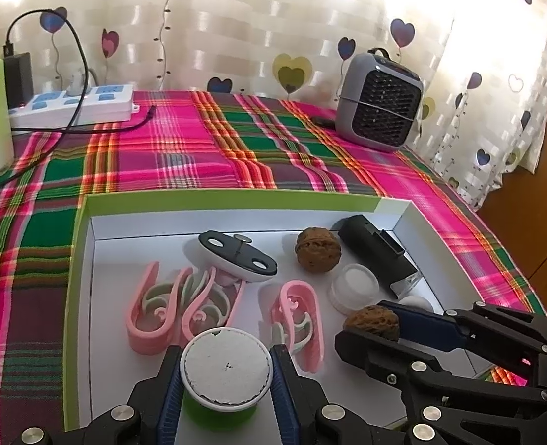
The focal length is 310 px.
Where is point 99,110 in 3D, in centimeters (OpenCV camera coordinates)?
(-18.1, -13.2, 28.0)

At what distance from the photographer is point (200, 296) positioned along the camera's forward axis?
13.5 centimetres

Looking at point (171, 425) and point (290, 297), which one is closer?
point (171, 425)

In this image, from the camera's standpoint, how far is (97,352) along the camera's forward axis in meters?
0.113

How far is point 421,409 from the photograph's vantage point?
84 millimetres

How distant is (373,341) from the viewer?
12.7 centimetres

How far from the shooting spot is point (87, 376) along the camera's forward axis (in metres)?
0.099

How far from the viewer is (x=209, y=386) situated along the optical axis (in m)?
0.091

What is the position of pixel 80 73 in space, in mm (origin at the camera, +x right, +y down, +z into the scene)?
(-287, -254, 373)

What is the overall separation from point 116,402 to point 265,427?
0.218 ft

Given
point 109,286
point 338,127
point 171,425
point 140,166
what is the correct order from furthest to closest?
point 338,127 → point 140,166 → point 109,286 → point 171,425

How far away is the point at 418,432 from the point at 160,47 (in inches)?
19.73

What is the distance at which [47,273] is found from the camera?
136 mm

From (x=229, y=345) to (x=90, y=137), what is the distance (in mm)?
263

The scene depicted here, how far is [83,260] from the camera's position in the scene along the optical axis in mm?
126

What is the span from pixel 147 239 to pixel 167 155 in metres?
0.108

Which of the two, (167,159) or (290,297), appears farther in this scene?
(167,159)

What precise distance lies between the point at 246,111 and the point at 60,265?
324 millimetres

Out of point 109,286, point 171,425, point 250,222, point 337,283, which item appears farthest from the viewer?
point 250,222

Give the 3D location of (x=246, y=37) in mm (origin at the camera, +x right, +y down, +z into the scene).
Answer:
(-31, -305, 432)

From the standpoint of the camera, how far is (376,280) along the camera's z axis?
0.177m

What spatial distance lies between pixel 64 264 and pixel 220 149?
0.187m
